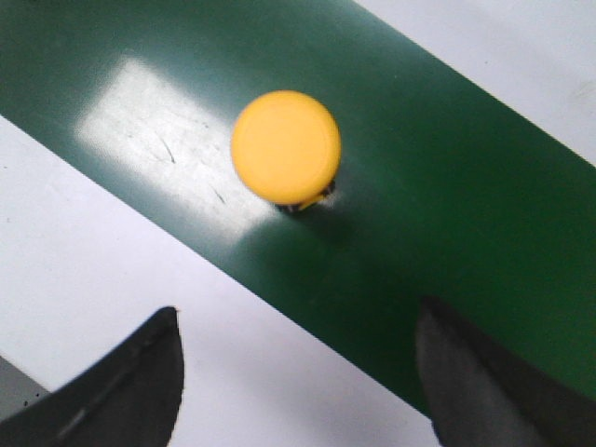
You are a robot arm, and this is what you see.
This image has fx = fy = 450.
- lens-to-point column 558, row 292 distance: 225 mm
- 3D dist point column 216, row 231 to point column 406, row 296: 99 mm
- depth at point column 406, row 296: 226 mm
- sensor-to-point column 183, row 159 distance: 221 mm
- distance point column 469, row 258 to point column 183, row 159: 148 mm
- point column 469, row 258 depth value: 225 mm
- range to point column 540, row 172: 225 mm
